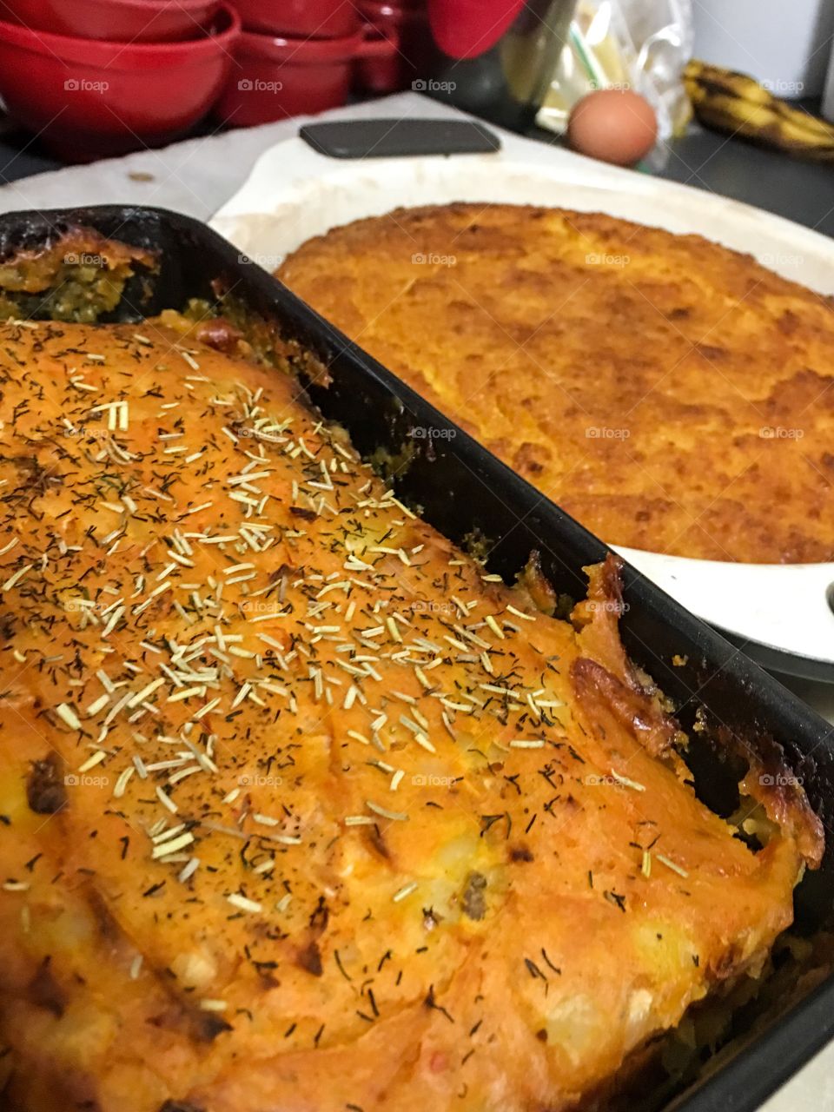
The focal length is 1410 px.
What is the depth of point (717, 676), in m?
0.486
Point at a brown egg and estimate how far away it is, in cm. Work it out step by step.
Location: (612, 126)
Edge pixels: (567, 122), (656, 130)
Apparent size = √((656 − 567)² + (130 − 122)²) = 89 px
Physical size ≈ 5.2 cm
Depth = focal length × physical size ÷ apparent size = 1410 × 5.2 ÷ 89 = 82.4 cm
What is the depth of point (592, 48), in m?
0.863
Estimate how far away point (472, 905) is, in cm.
45.8
